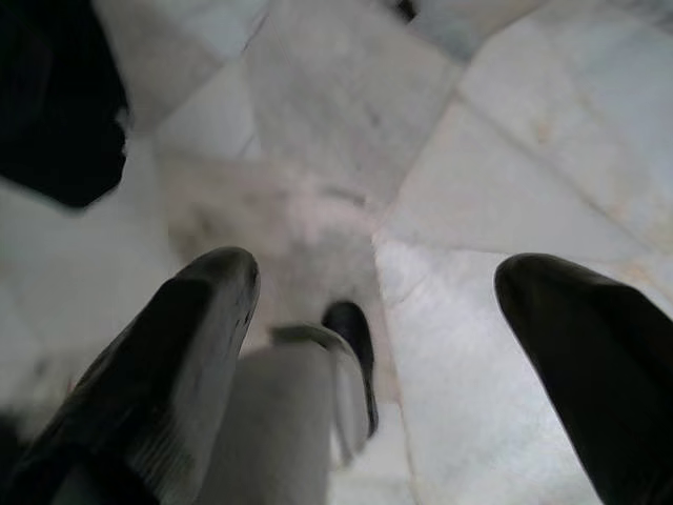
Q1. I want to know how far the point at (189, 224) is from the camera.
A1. 654 millimetres.

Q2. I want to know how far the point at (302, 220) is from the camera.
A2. 633 millimetres.

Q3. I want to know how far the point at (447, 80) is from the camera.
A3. 625 millimetres.

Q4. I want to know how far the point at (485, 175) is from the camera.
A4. 613 millimetres.

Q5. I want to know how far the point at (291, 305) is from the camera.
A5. 627 millimetres.

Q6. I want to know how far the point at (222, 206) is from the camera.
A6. 648 millimetres.

